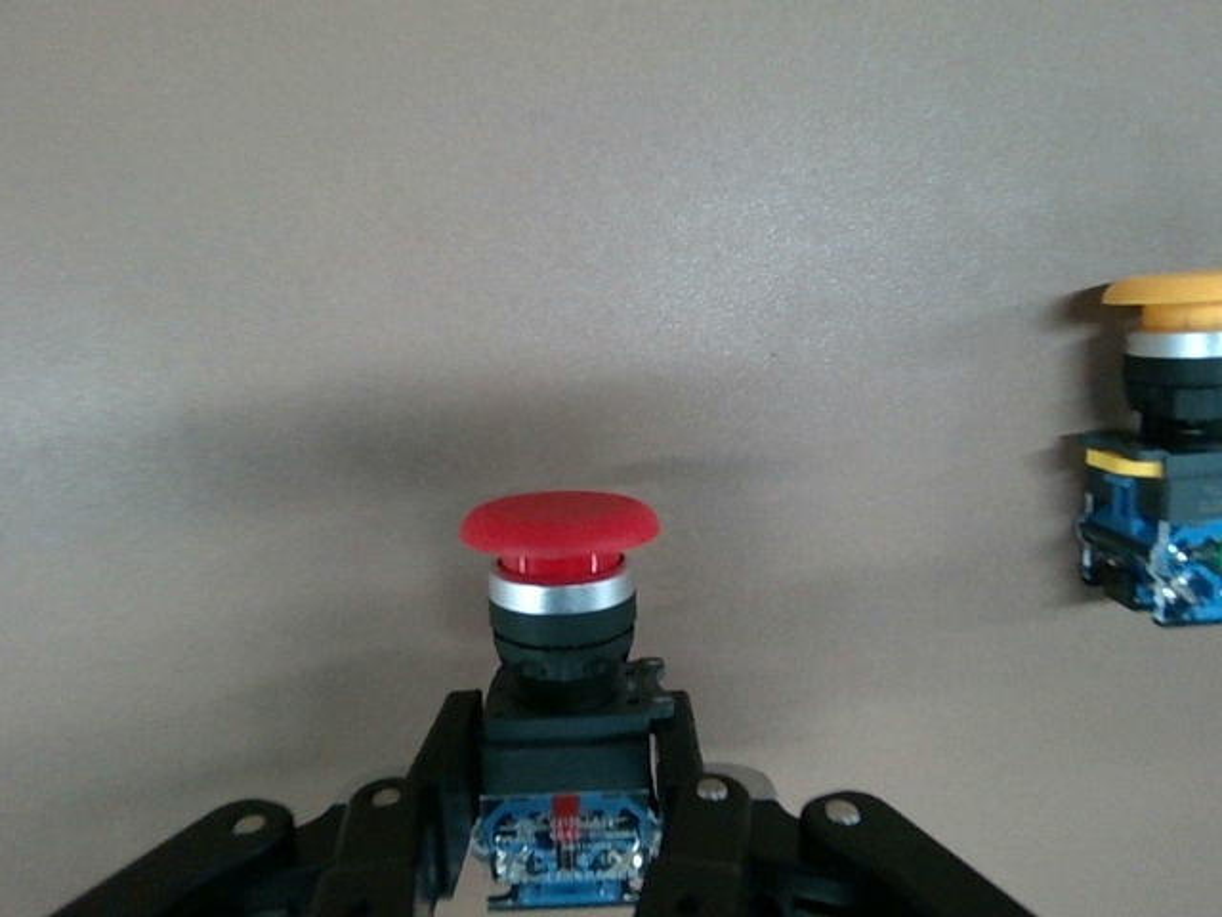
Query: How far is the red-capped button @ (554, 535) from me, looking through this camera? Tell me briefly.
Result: The red-capped button @ (554, 535) sits 13.6 cm from the camera.
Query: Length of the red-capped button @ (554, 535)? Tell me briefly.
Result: The actual length of the red-capped button @ (554, 535) is close to 3.6 cm.
